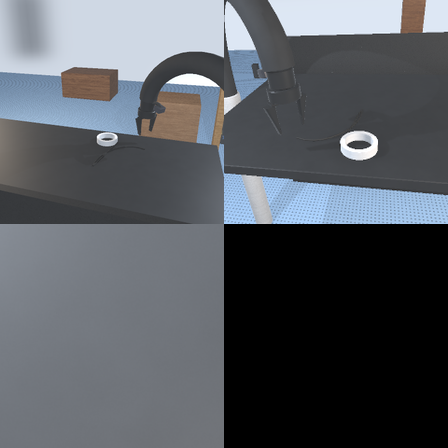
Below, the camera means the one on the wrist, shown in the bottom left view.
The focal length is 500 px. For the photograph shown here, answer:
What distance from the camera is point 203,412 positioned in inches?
7.64

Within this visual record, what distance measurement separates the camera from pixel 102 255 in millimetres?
189

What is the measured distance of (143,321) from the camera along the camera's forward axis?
0.628 ft

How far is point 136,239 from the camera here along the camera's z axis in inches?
7.34
